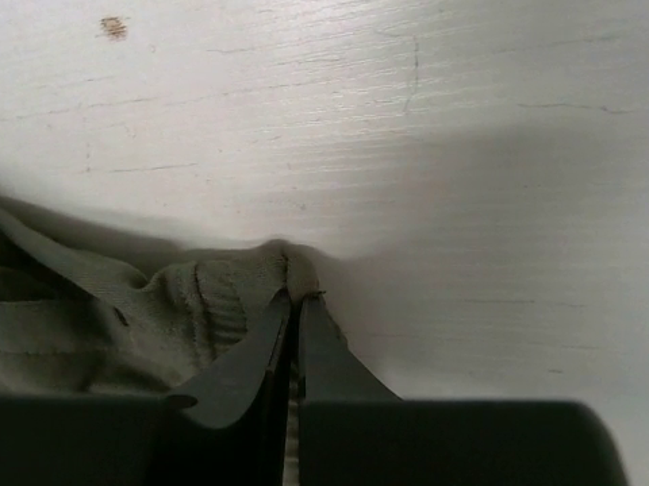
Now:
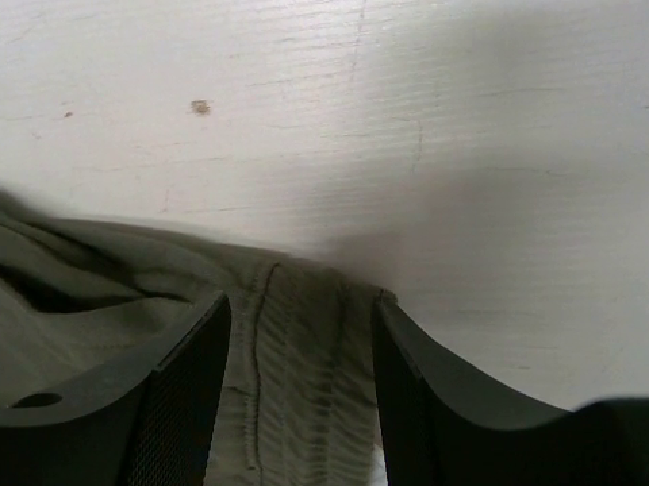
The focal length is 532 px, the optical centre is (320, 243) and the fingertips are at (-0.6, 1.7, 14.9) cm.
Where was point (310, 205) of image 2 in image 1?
[272, 161]
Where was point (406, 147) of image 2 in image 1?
[397, 76]
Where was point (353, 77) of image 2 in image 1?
out of view
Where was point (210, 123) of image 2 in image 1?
[128, 50]
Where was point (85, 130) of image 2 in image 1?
out of view
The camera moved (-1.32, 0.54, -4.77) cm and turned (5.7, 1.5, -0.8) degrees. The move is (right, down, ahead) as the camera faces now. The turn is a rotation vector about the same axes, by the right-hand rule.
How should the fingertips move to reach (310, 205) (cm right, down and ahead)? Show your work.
Match in image 1: (272, 161)
Lens distortion: small
Without the rotation = (272, 161) rotated by (-5.7, -1.5, 0.8) degrees = (259, 214)
Parallax in x = 259 - 310 = -51 px
Pixels from centre = 259 - 320 = -61 px
Depth = (focal length * move right - pixels from centre * move ahead) / parallax = (532 * (-1.32) - (-61) * (-4.77)) / (-51) = (-702.24 - 290.97) / (-51) = -993.21 / (-51) = 19.5 cm
Right of the camera = (x - centre x) * depth / focal length = (310 - 320) * 19.5 / 532 = -0.4 cm
Down from the camera = (y - centre y) * depth / focal length = (205 - 243) * 19.5 / 532 = -1.4 cm
From the fingertips = (right, down, depth) - fingertips = (-0.4, -1.4, 19.5) - (-0.6, 1.7, 14.9) = (0.2, -3.1, 4.6) cm
Is that point where the fingertips would close? no
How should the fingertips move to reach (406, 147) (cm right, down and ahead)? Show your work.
Match in image 1: (397, 76)
Lens distortion: small
Without the rotation = (397, 76) rotated by (-5.7, -1.5, 0.8) degrees = (383, 134)
Parallax in x = 383 - 406 = -23 px
Pixels from centre = 383 - 320 = 63 px
Depth = (focal length * move right - pixels from centre * move ahead) / parallax = (532 * (-1.32) - 63 * (-4.77)) / (-23) = (-702.24 - (-300.51)) / (-23) = -401.73 / (-23) = 17.5 cm
Right of the camera = (x - centre x) * depth / focal length = (406 - 320) * 17.5 / 532 = 2.8 cm
Down from the camera = (y - centre y) * depth / focal length = (147 - 243) * 17.5 / 532 = -3.2 cm
From the fingertips = (right, down, depth) - fingertips = (2.8, -3.2, 17.5) - (-0.6, 1.7, 14.9) = (3.4, -4.9, 2.6) cm
Is that point where the fingertips would close? no
